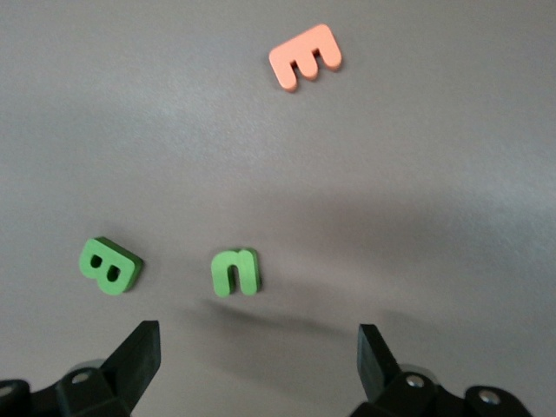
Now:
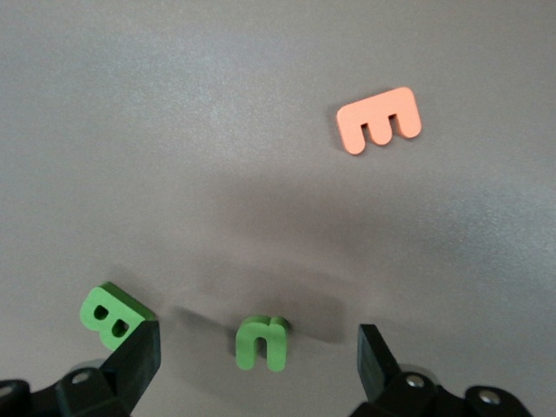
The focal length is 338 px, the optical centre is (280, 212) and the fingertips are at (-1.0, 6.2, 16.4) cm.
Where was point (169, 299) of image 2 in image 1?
[153, 243]
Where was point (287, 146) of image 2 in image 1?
[235, 93]
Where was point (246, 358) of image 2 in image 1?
[222, 286]
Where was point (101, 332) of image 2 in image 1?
[98, 279]
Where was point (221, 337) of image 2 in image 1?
[200, 273]
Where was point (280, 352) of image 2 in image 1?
[250, 275]
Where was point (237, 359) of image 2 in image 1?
[215, 288]
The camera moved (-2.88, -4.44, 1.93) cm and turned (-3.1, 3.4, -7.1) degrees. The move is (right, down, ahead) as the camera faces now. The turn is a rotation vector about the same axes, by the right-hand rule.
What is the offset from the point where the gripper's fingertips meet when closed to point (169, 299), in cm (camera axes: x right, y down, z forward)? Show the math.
Match in image 1: (153, 243)
Lens distortion: small
Corrected for the turn = (153, 243) rotated by (3.1, -3.4, 7.1) degrees = (128, 208)
Disparity in y = 208 − 299 = -91 px
Pixels from centre = 208 − 212 = -4 px
Depth = (focal length × move down − pixels from centre × move ahead) ÷ disparity = (338 × (-4.44) − (-4) × 1.93) ÷ (-91) = (-1500.72 − (-7.72)) ÷ (-91) = -1493 ÷ (-91) = 16.4 cm
Right of the camera = (x − centre x) × depth ÷ focal length = (169 − 280) × 16.4 ÷ 338 = -5.4 cm
Down from the camera = (y − centre y) × depth ÷ focal length = (299 − 212) × 16.4 ÷ 338 = 4.2 cm
Offset = (right, down, depth) − fingertips = (-5.4, 4.2, 16.4) − (-1.0, 6.2, 16.4) = (-4.4, -2.0, 0.0) cm
Is that point where the fingertips would close? no
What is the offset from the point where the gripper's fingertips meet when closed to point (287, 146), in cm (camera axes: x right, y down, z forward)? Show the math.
Match in image 1: (235, 93)
Lens distortion: small
Corrected for the turn = (235, 93) rotated by (3.1, -3.4, 7.1) degrees = (230, 65)
Disparity in y = 65 − 146 = -81 px
Pixels from centre = 65 − 212 = -147 px
Depth = (focal length × move down − pixels from centre × move ahead) ÷ disparity = (338 × (-4.44) − (-147) × 1.93) ÷ (-81) = (-1500.72 − (-283.71)) ÷ (-81) = -1217.01 ÷ (-81) = 15.0 cm
Right of the camera = (x − centre x) × depth ÷ focal length = (287 − 280) × 15.0 ÷ 338 = 0.3 cm
Down from the camera = (y − centre y) × depth ÷ focal length = (146 − 212) × 15.0 ÷ 338 = -2.9 cm
Offset = (right, down, depth) − fingertips = (0.3, -2.9, 15.0) − (-1.0, 6.2, 16.4) = (1.3, -9.1, -1.4) cm
Is that point where the fingertips would close? no
